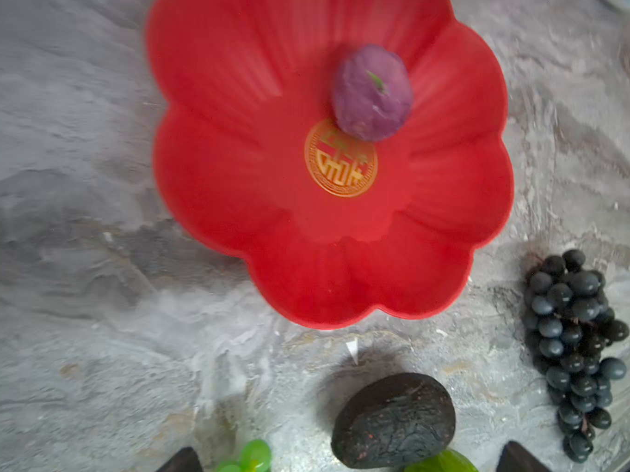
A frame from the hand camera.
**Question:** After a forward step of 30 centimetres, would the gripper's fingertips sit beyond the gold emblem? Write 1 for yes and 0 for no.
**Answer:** 1

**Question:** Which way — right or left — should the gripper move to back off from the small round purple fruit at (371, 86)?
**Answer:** left

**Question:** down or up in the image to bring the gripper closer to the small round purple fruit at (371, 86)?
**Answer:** up

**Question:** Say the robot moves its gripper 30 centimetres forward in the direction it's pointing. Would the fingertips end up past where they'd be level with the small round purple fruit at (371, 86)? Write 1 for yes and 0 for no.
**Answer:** 1

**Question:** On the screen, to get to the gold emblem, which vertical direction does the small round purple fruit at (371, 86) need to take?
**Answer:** down

